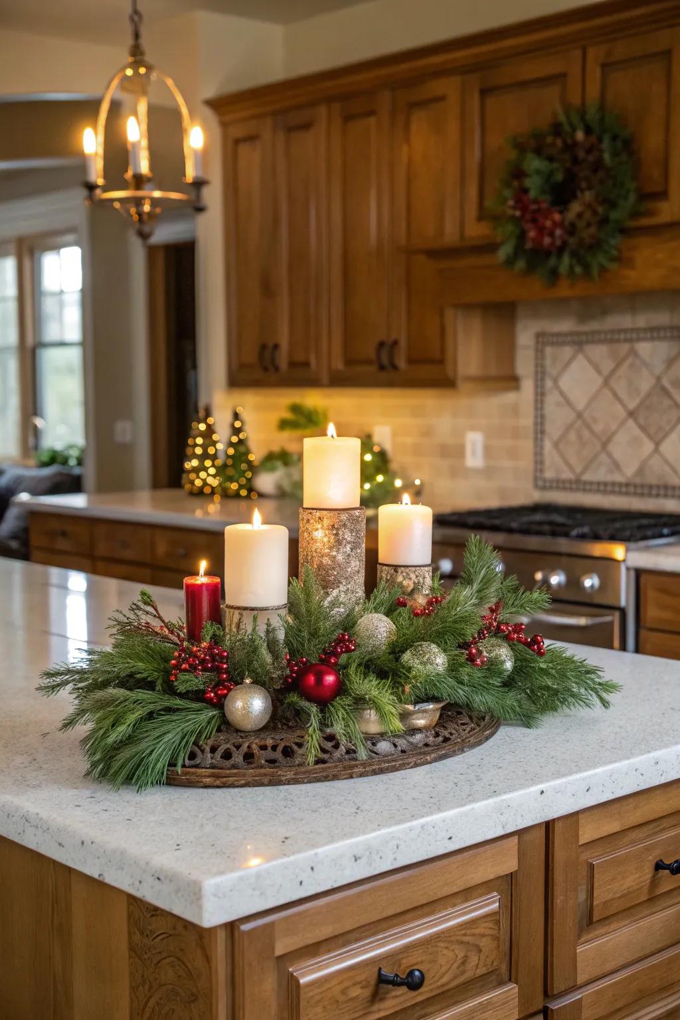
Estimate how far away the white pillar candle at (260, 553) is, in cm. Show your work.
Endpoints: (256, 510), (256, 608)
Real span ≈ 11.2 cm
Span in pixels = 608 - 510 = 98 px
Focal length ≈ 1250 px
Depth = focal length × real span / span in pixels = 1250 × 11.2 / 98 = 142.9 cm
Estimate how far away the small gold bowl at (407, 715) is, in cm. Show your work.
Endpoints: (357, 723), (440, 715)
Real span ≈ 9.4 cm
Span in pixels = √((440 - 357)² + (723 - 715)²) = 83 px
Depth = focal length × real span / span in pixels = 1250 × 9.4 / 83 = 141.6 cm
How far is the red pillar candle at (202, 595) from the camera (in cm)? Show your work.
Endpoints: (198, 566), (200, 639)
Real span ≈ 8.7 cm
Span in pixels = √((200 - 198)² + (639 - 566)²) = 73 px
Depth = focal length × real span / span in pixels = 1250 × 8.7 / 73 = 149.0 cm
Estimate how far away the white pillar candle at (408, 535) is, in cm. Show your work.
Endpoints: (407, 495), (407, 567)
Real span ≈ 9.0 cm
Span in pixels = 567 - 495 = 72 px
Depth = focal length × real span / span in pixels = 1250 × 9.0 / 72 = 156.2 cm
